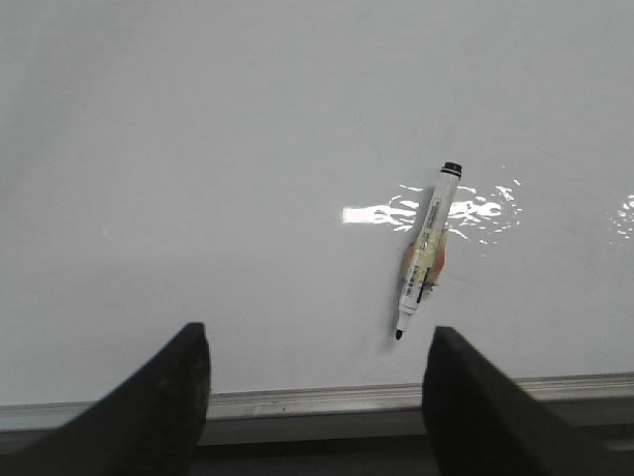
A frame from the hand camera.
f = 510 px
Q1. please estimate depth for point (436,292)
I need it in centimeters. Round it. Return JSON.
A1. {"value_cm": 40}

Q2. please estimate depth for point (302,389)
I need it in centimeters. Round it. Return JSON.
A2. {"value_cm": 40}

Q3. please estimate depth for point (464,460)
I need it in centimeters. Round it. Return JSON.
A3. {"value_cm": 9}

Q4. please estimate depth for point (445,309)
I need it in centimeters. Round it. Return JSON.
A4. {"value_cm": 40}

Q5. please estimate depth for point (50,254)
I need it in centimeters. Round it. Return JSON.
A5. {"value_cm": 39}

Q6. please estimate depth for point (241,176)
I need it in centimeters. Round it. Return JSON.
A6. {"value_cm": 40}

